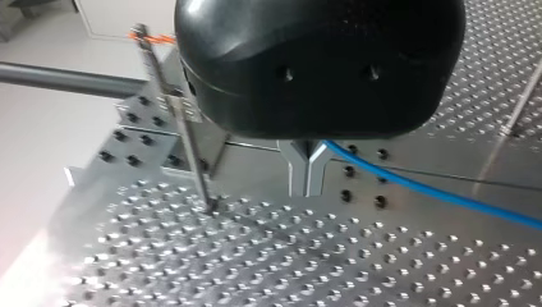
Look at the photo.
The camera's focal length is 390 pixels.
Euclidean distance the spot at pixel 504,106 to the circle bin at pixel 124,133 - circle bin not found
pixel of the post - 185,134
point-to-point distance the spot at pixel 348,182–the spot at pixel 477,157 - 13.3 centimetres
